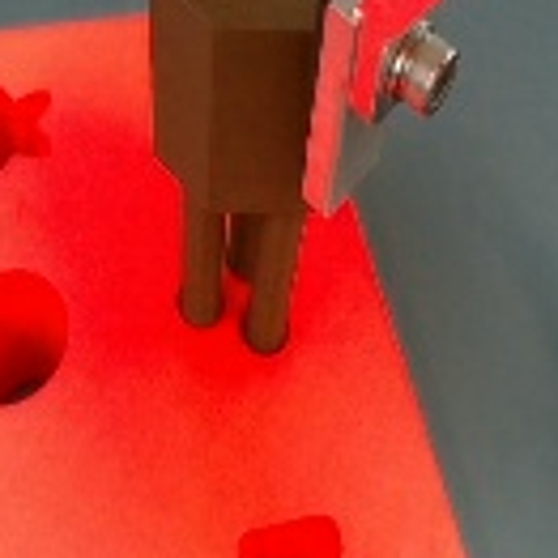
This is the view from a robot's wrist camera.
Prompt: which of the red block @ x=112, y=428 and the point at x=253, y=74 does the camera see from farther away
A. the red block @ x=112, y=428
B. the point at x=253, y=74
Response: A.

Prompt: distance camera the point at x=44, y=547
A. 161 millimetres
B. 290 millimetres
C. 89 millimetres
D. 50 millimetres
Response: A.

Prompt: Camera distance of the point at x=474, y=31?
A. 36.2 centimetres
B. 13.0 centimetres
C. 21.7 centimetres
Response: A.

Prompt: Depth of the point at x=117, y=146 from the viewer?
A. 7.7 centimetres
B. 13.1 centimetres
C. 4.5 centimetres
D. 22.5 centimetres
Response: D.

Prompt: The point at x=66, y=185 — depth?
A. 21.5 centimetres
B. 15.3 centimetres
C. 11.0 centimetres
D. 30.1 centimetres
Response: A.

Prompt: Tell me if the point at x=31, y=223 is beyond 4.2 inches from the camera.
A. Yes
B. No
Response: A.

